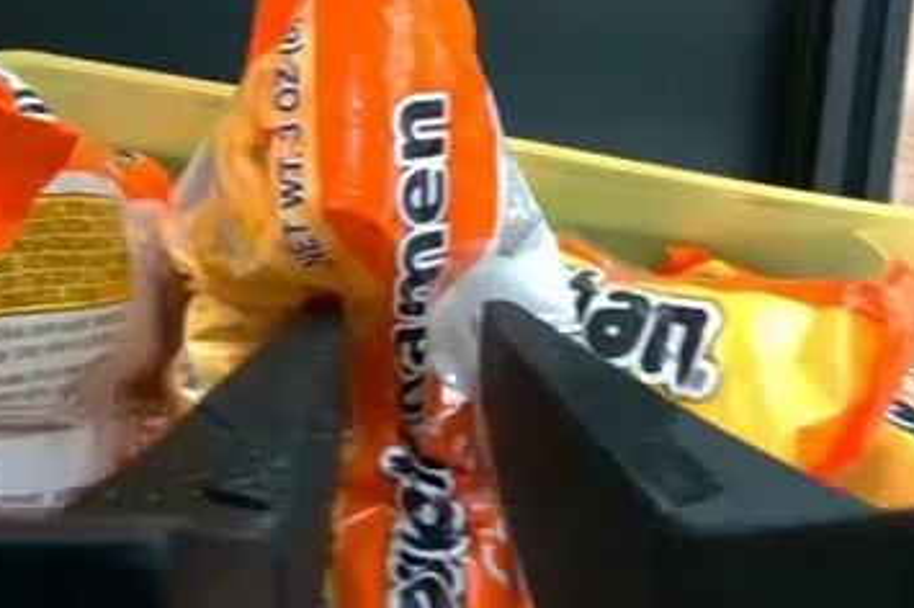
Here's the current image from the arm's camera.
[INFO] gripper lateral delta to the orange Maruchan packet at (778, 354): right 0.05 meters
